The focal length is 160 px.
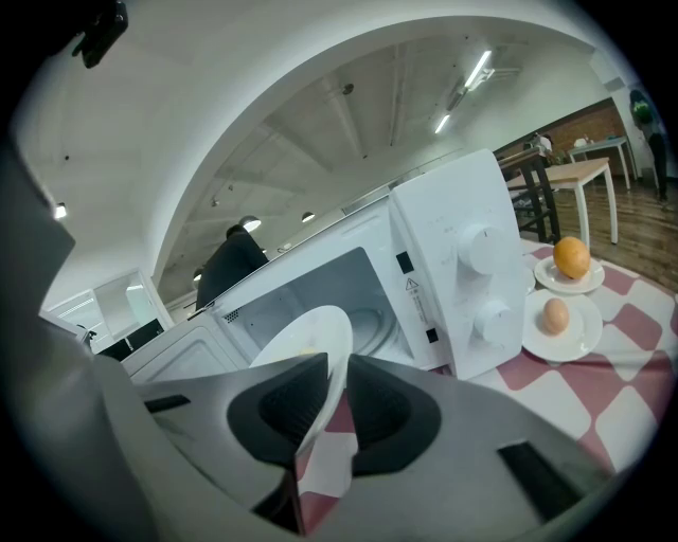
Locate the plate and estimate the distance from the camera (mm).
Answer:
[306,337], 166 mm

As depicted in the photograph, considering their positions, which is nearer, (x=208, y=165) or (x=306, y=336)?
(x=306, y=336)

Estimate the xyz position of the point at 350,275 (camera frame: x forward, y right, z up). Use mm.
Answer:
(450, 34, -8)

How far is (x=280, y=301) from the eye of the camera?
0.434m

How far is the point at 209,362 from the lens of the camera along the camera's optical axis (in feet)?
0.668

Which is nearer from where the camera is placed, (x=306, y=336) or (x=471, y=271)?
(x=471, y=271)

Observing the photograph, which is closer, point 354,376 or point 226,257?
point 354,376

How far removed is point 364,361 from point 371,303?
1.145ft

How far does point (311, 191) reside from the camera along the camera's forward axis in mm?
4776

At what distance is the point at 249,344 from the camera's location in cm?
27.5

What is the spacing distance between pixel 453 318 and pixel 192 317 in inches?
14.28

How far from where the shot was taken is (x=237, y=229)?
3.437ft

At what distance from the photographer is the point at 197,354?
7.60 inches

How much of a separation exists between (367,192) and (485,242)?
5164 mm

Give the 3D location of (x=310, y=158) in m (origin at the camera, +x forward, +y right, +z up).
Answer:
(3.391, -0.663, 2.812)

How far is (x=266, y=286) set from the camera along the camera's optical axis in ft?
0.650

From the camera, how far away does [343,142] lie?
10.660 feet

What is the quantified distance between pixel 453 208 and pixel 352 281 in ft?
1.192
